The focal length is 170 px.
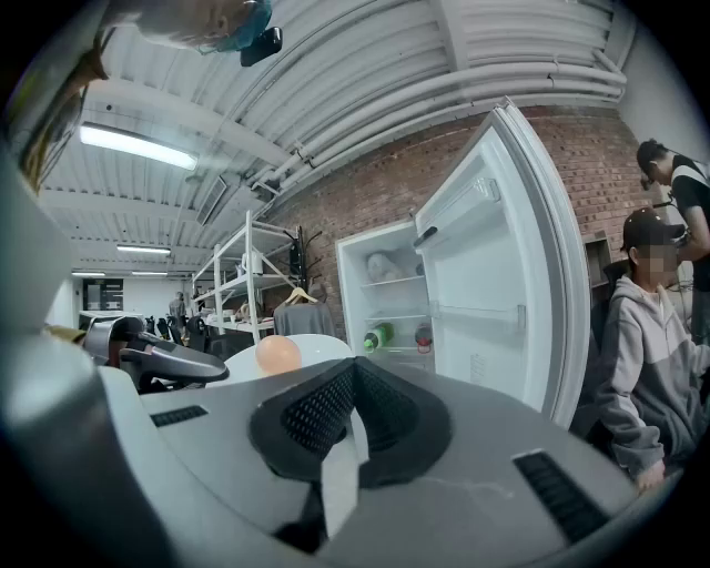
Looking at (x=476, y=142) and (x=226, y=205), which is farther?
(x=226, y=205)

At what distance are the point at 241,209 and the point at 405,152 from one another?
87.85 inches

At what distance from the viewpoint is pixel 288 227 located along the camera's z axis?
6.639 ft

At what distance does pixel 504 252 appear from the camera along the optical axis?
10.53 inches

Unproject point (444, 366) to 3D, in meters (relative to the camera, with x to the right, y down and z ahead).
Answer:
(0.327, 0.327, 0.537)

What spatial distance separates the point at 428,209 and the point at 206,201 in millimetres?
2764

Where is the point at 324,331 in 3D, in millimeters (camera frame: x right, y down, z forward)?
(-213, 358, 1096)

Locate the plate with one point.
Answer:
[323, 347]

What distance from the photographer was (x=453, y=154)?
1.107 m

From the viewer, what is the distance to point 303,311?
115.1cm

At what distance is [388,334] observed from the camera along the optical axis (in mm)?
1024

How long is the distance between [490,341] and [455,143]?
1.612 metres

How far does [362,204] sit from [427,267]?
1.161m

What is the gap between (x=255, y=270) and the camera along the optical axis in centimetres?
140.8

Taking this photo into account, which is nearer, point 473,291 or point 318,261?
point 473,291

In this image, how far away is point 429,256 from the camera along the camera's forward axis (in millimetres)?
573

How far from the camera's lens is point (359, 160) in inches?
60.63

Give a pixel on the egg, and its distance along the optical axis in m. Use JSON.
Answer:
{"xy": [279, 354], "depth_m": 0.140}

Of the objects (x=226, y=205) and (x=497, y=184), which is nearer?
(x=497, y=184)
